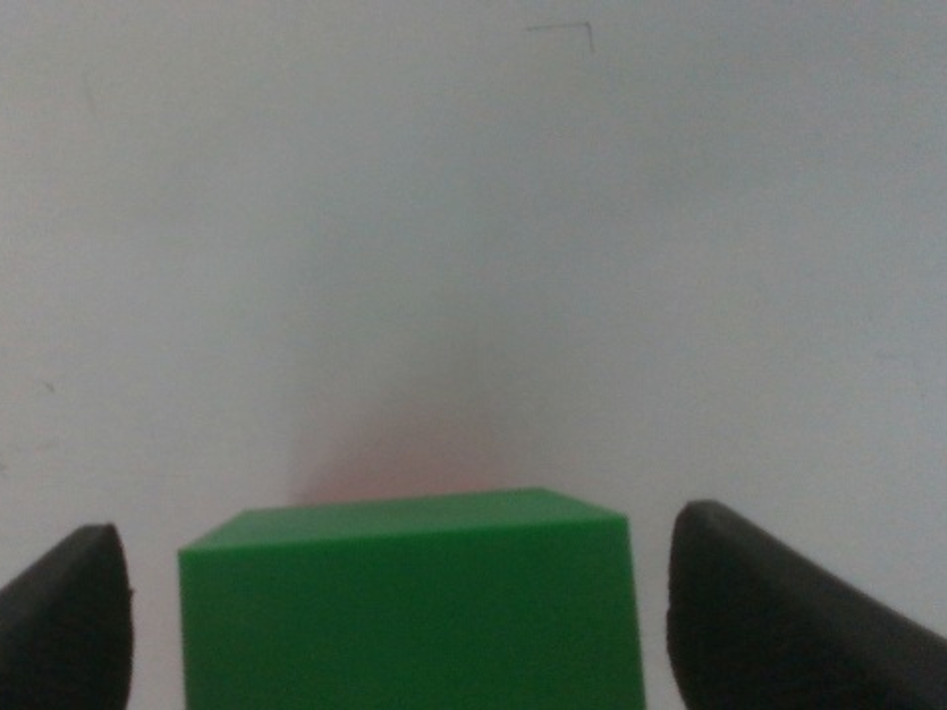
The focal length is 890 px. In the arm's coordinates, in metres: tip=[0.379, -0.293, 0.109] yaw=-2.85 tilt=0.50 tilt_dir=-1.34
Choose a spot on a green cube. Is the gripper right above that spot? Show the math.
Green cube: pixel (444, 602)
Where the gripper would land: (418, 574)
Gap right in the image ~ 0.002 m
Gap up in the image ~ -0.003 m
Image right, in the arm's axes = (cos(yaw), sin(yaw)) = (cos(-2.85), sin(-2.85)) = (-0.958, -0.287)
Image up, in the arm's axes = (-sin(yaw), cos(yaw)) = (0.287, -0.958)
Move = gap right * image right + gap up * image up = 0.002 * (-0.958, -0.287) + (-0.003) * (0.287, -0.958) = (-0.003, 0.002) m
Goal = tip + move = (0.379, -0.293) + (-0.003, 0.002) = (0.376, -0.291) m
Length of the move = sqrt((-0.003)**2 + 0.002**2) = 0.004 m
Lined up (within 0.02 m)? 0.004 < 0.02, so yes
